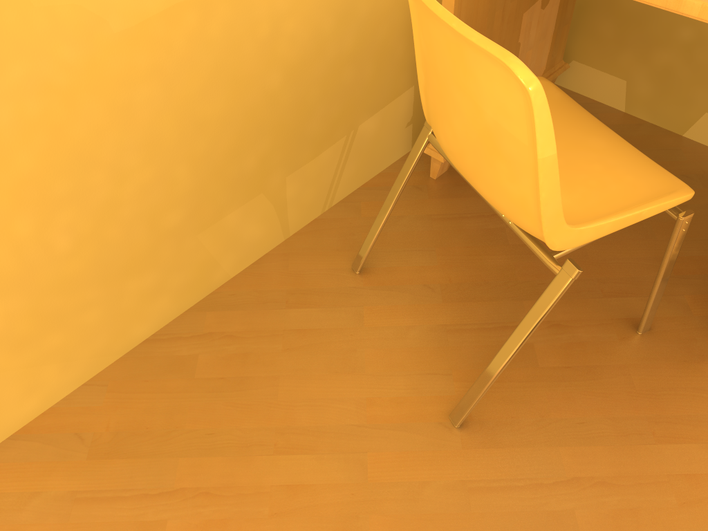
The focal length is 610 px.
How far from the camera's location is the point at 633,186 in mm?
1176

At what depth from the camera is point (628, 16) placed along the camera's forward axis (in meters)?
1.86

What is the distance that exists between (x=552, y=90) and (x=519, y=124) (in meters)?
0.54

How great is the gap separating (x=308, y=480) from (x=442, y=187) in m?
0.96

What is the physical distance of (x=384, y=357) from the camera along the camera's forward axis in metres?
1.45

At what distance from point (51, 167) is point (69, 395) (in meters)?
0.58

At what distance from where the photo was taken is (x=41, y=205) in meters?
1.13

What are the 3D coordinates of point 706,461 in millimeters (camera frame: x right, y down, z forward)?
(717, 398, 1246)

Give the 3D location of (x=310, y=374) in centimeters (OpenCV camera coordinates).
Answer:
(-10, 25, 142)

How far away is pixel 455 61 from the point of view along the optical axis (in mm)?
989

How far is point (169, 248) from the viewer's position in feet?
4.63

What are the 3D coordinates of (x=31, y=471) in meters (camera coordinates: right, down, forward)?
(-0.68, 0.44, 1.30)

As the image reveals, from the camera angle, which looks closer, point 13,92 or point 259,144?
point 13,92

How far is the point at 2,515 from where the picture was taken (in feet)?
4.06

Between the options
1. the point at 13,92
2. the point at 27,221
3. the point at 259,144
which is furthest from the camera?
the point at 259,144

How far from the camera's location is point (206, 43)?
47.4 inches

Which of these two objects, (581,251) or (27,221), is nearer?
(27,221)

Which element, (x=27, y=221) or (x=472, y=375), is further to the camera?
(x=472, y=375)

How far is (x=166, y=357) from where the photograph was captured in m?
1.47

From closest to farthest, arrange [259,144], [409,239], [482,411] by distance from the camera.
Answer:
[482,411] < [259,144] < [409,239]

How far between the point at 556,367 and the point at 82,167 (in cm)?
109

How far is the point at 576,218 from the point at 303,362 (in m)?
0.69

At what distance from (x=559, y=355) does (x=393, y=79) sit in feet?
2.82
